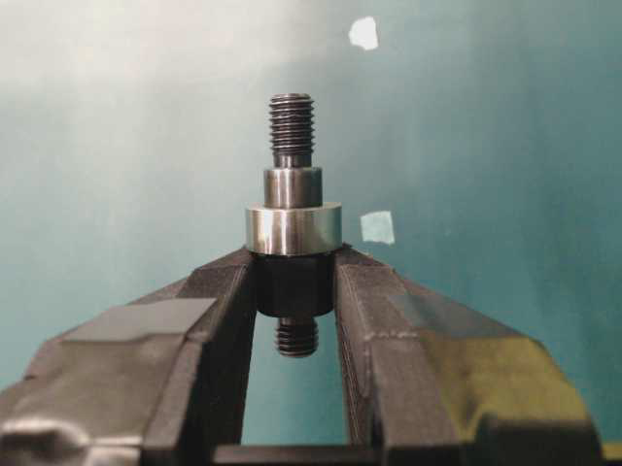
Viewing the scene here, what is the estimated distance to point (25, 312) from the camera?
0.758 ft

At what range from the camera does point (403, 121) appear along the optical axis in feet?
0.791

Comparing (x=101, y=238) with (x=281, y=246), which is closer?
(x=281, y=246)

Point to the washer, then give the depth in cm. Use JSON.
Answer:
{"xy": [293, 229], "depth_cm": 13.7}

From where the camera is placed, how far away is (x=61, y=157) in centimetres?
25.2

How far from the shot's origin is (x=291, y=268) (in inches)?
5.50

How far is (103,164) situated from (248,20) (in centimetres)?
8.2

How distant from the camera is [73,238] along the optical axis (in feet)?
0.788

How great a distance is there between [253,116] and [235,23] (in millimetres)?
41

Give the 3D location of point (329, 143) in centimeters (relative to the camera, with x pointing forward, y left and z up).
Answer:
(24.0, -0.9, 3.8)

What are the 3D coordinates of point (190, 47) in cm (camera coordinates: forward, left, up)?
(25.6, 4.7, 7.9)

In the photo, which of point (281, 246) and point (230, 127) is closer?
point (281, 246)

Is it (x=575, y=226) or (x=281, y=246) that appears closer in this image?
(x=281, y=246)

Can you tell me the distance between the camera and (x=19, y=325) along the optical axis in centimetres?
22.9

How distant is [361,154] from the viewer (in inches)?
9.39

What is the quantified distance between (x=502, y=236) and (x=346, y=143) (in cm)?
6.7

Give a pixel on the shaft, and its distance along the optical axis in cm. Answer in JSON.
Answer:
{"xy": [293, 194], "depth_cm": 14.2}

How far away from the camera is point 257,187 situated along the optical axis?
0.240 metres

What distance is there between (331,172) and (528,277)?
80 mm
